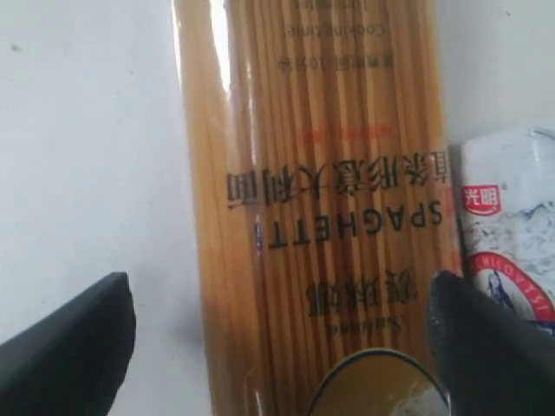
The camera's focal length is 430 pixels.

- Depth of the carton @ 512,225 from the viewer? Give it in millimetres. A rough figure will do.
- About 135 mm.
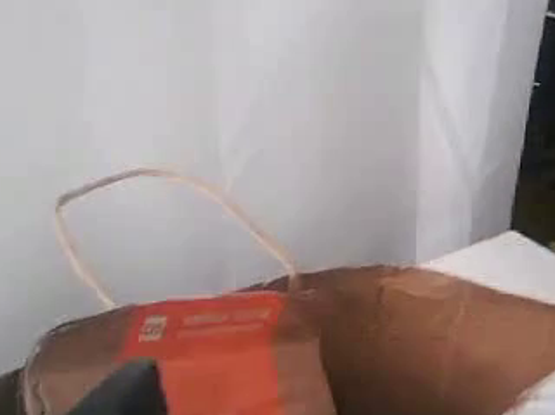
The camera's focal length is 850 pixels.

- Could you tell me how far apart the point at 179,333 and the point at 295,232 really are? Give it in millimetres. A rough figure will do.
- Straight line: 473 mm.
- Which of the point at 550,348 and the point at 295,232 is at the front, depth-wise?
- The point at 550,348.
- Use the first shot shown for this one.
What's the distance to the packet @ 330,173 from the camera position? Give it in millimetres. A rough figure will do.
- About 128 mm from the camera.
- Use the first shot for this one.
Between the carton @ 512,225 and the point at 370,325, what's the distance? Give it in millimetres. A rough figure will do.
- Approximately 55 mm.
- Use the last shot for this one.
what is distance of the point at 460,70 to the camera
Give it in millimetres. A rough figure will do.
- The point at 460,70 sits about 816 mm away.
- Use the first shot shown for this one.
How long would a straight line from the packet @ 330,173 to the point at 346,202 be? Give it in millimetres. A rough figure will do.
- Around 10 mm, point to point.
